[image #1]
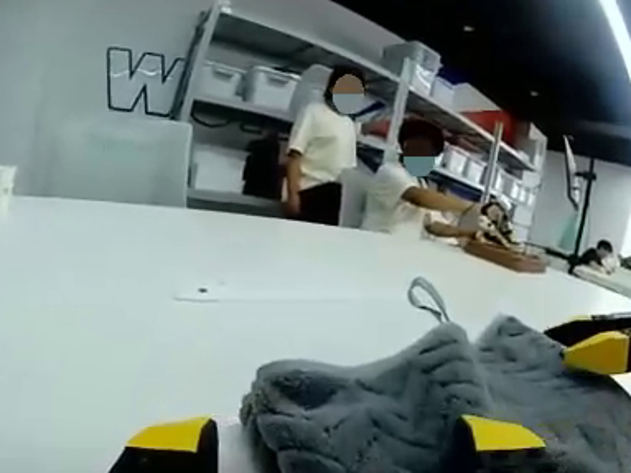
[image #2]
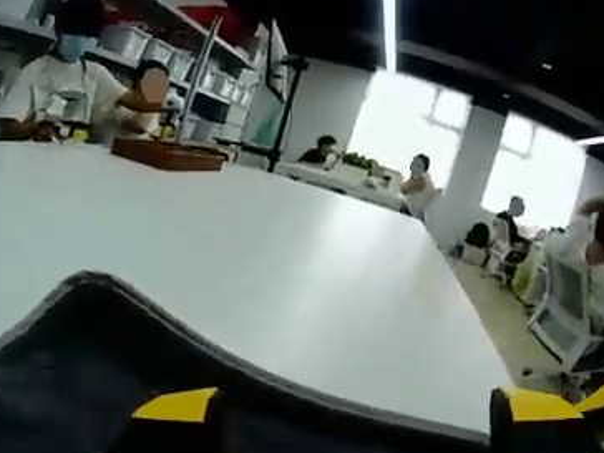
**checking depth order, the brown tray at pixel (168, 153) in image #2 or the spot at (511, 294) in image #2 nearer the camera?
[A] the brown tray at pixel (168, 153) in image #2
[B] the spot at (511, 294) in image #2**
[A] the brown tray at pixel (168, 153) in image #2

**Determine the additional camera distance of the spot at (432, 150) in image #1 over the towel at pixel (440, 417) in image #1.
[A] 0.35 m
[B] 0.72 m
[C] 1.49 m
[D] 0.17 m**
[C] 1.49 m

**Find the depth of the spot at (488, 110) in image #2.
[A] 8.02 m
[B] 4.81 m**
[B] 4.81 m

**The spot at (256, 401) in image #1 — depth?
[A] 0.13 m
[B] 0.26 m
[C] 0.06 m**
[A] 0.13 m

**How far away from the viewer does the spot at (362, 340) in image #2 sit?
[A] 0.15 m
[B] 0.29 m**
[B] 0.29 m

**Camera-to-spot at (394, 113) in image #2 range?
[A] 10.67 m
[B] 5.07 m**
[B] 5.07 m

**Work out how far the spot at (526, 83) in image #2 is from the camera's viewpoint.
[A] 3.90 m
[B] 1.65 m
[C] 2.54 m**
[A] 3.90 m

